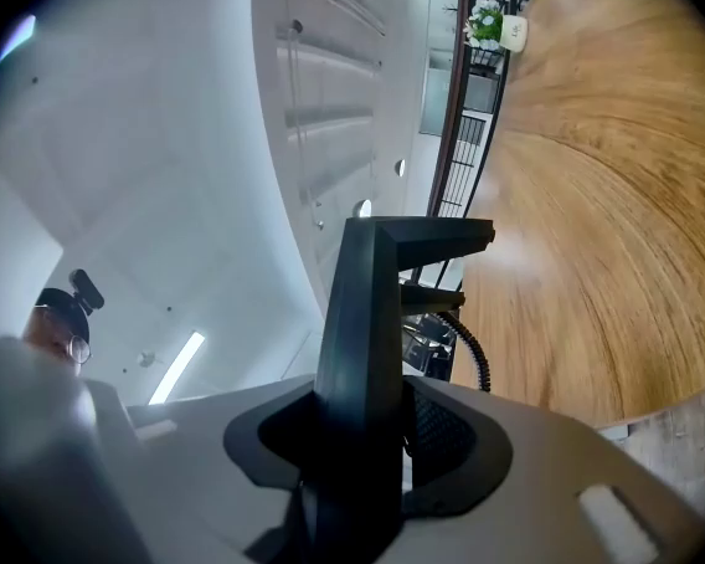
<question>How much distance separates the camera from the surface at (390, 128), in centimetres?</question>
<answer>Around 447.3 cm.</answer>
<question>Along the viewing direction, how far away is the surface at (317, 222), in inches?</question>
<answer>Around 147.0 in.</answer>
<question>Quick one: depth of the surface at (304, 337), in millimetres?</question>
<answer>3306 mm, roughly.</answer>
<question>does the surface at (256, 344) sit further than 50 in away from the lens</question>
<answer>Yes</answer>
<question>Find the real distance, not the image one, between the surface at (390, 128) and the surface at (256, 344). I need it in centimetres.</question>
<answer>Around 628.3 cm.</answer>
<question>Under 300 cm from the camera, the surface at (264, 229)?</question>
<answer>Yes</answer>
